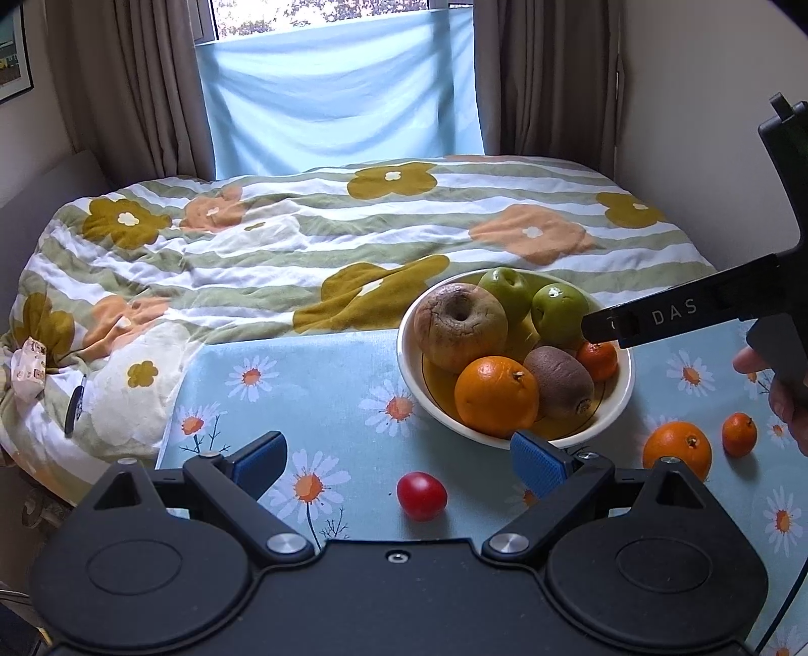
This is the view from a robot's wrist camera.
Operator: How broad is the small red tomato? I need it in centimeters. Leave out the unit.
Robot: 3.0
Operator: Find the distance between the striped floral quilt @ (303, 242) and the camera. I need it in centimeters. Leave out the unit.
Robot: 86.2
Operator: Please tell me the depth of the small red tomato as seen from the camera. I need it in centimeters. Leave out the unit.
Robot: 22.4
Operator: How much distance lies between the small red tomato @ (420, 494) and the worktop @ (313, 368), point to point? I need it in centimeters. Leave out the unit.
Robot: 16.1
